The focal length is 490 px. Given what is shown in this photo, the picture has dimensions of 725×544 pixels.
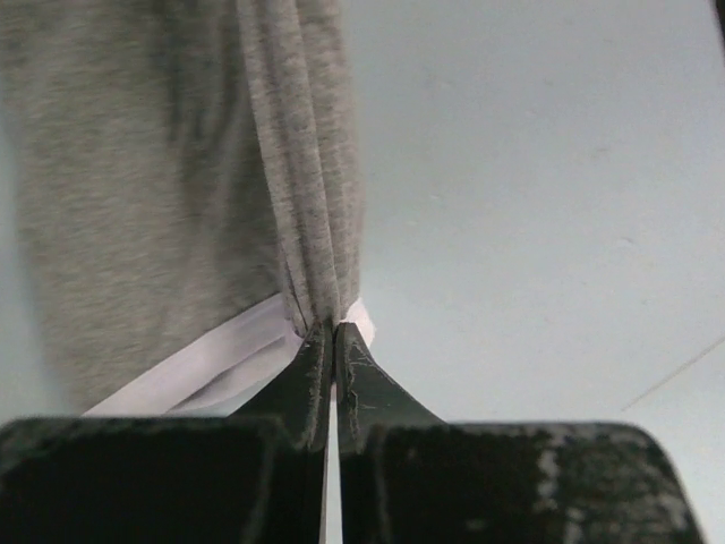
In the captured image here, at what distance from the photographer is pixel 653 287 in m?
0.21

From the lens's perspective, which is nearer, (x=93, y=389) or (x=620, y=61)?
(x=620, y=61)

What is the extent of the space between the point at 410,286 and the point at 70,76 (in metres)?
0.16

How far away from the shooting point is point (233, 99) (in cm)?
17.7

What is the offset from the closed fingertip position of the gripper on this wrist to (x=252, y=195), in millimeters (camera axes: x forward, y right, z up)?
(41, -36, 49)

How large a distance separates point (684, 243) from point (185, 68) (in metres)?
0.21

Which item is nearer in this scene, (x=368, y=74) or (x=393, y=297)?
(x=368, y=74)

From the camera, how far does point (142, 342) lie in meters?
0.21

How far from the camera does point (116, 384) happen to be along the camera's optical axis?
212 mm

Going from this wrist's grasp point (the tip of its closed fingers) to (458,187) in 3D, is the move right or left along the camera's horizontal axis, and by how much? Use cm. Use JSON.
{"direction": "right", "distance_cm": 4.6}

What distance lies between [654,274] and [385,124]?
4.98 inches

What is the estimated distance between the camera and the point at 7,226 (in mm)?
204

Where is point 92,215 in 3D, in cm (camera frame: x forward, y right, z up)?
(19.3, -11.0, 2.3)

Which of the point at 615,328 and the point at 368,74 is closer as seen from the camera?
the point at 368,74

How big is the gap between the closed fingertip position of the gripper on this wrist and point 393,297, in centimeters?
6.4

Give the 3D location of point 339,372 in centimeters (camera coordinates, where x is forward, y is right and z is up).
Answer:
(10.3, -0.5, -2.1)

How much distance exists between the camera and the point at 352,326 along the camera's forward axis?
0.14 m

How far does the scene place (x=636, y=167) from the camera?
0.19 meters

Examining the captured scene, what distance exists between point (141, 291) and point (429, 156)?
0.13 m

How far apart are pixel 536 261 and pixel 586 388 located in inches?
2.50

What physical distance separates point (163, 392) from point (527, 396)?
0.528ft

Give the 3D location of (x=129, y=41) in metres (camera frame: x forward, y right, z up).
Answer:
(0.176, -0.086, 0.085)

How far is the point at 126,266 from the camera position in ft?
0.65

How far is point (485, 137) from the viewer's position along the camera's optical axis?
19.2 centimetres

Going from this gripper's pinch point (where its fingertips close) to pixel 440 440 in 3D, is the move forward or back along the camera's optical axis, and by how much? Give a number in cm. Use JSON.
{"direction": "back", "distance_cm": 11.5}
